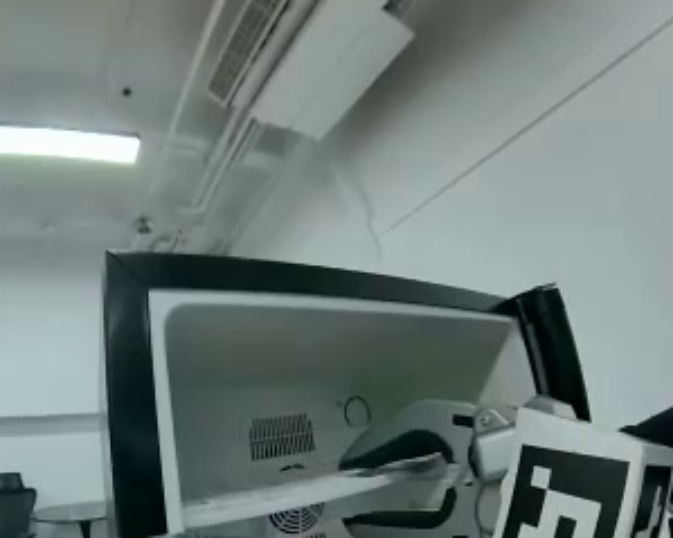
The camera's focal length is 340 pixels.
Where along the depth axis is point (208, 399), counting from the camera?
32.0 cm
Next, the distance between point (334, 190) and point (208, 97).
109.5 cm
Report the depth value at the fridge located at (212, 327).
18.8 cm
